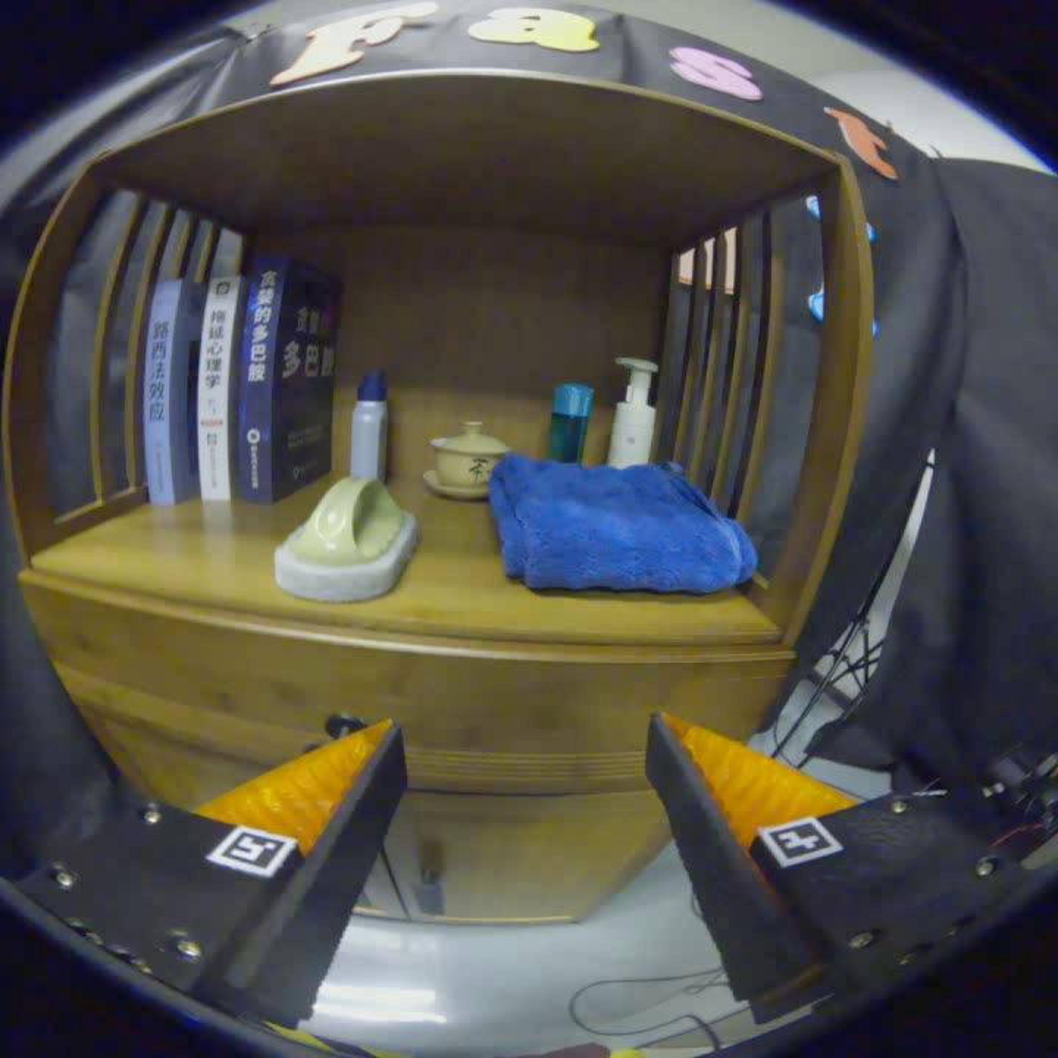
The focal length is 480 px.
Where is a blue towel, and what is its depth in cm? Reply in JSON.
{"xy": [606, 526], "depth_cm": 29.9}
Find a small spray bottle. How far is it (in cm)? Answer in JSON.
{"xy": [631, 438], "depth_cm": 49.9}
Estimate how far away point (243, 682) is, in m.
0.239
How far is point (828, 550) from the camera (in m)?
0.255
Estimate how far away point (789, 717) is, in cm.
114.9
